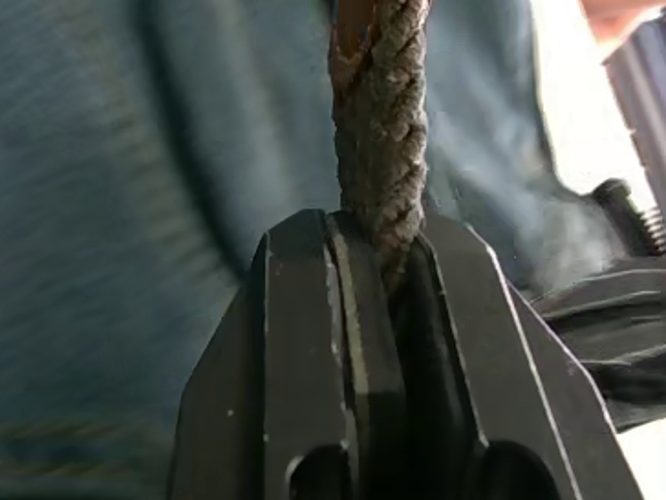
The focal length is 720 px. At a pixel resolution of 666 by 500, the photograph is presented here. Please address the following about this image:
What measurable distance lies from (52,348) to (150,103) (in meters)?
0.062

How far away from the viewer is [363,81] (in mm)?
78

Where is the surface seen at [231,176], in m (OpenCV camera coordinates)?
(-0.023, -0.017, 0.166)

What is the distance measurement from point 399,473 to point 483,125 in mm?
298

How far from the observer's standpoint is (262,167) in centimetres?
17.5

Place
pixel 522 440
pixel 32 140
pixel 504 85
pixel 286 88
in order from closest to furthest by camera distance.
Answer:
pixel 522 440 < pixel 32 140 < pixel 286 88 < pixel 504 85

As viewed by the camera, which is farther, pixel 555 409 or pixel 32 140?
pixel 32 140

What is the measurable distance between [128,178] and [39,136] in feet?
0.066

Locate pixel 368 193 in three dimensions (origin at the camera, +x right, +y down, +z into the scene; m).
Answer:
(0.004, -0.006, 0.077)

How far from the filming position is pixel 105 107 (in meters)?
0.146

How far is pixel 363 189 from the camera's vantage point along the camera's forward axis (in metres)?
0.078

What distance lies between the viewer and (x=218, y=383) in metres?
0.063

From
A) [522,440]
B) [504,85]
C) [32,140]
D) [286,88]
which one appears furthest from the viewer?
[504,85]

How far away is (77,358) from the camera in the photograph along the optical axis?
4.72 inches

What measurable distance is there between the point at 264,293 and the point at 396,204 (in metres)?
0.017

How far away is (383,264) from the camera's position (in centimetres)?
7.6

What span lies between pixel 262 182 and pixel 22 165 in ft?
0.197

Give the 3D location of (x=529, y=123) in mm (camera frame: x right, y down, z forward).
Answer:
(108, -70, 398)

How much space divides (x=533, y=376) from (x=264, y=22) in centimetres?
15.9

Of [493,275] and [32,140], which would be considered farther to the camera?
[32,140]

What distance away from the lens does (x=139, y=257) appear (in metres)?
0.141

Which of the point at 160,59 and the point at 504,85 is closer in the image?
the point at 160,59

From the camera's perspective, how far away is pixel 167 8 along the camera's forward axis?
0.165 m
